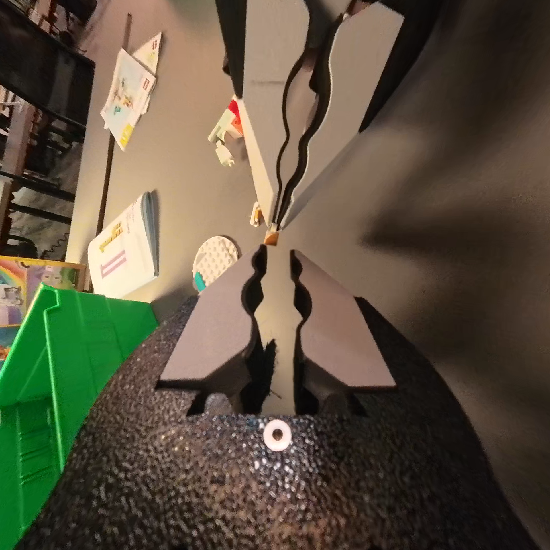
Camera-to-booklet located at [125, 261] range? No need to be exact. Spell it out. Thirteen inches
Calculate the distance from the booklet located at [125, 261] to the spot at pixel [156, 235]. No need to be exact. Spell it out. Three inches
The round plate located at [215, 261] closer than 7 inches to the lens? No
Where along the depth axis is the table located at [184, 178], counting from the camera? No need to be exact. Spell it out. Eleven inches
how far away is the spot at pixel [31, 300] from the camera in this shot
No need to be exact. Spell it out. Fourteen inches
